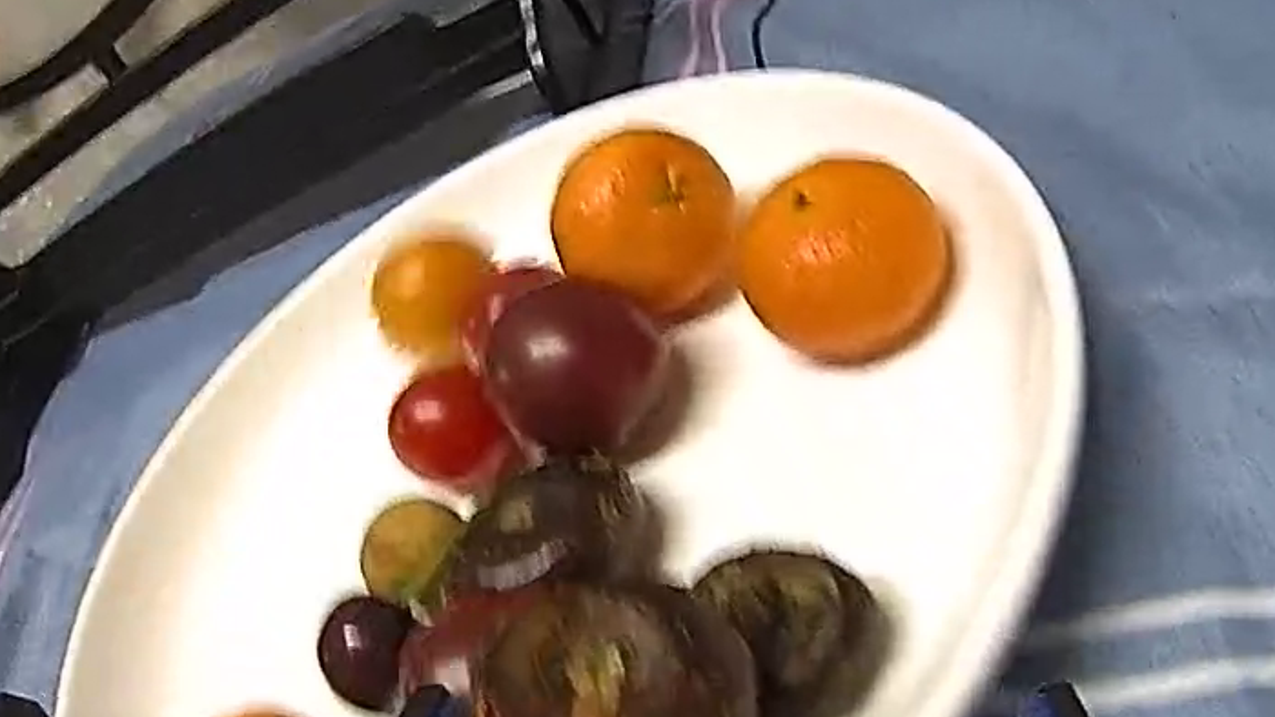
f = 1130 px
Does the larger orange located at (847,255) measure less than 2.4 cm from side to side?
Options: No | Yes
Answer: No
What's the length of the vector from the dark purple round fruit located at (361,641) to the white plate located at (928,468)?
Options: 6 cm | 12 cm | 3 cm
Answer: 12 cm
